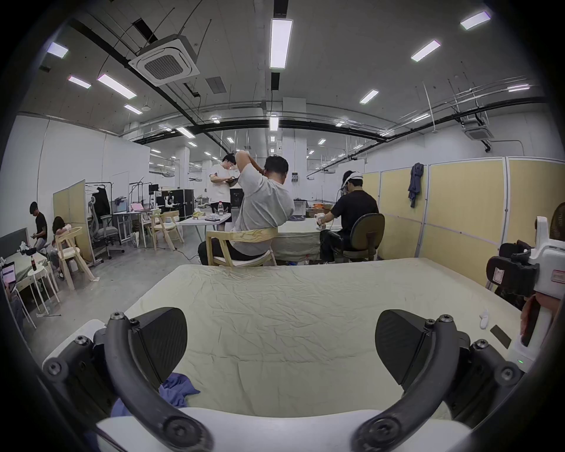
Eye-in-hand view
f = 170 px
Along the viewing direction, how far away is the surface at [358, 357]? 1.2 feet.
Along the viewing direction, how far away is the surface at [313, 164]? 25.0 feet.
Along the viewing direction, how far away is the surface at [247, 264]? 4.0 feet.
